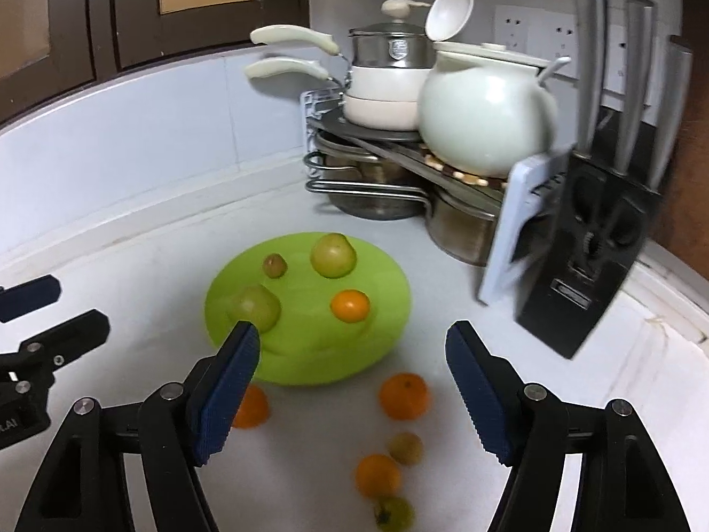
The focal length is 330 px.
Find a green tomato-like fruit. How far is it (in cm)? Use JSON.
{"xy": [331, 257], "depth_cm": 36.0}
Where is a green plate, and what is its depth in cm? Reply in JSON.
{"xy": [310, 346], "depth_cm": 30.1}
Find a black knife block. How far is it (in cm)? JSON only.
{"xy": [607, 213], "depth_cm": 19.0}
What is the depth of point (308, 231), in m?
0.47
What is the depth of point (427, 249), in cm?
43.4
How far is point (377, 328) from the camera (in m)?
0.31
